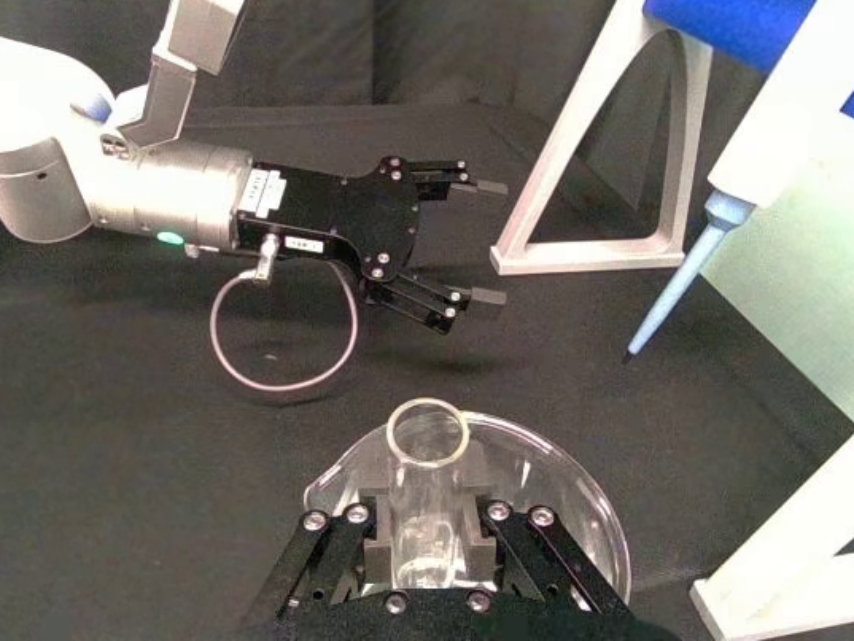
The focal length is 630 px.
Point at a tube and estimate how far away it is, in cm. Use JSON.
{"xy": [427, 430], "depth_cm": 15.0}
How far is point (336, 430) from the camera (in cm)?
36.6
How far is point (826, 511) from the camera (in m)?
0.24
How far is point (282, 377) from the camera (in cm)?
39.4
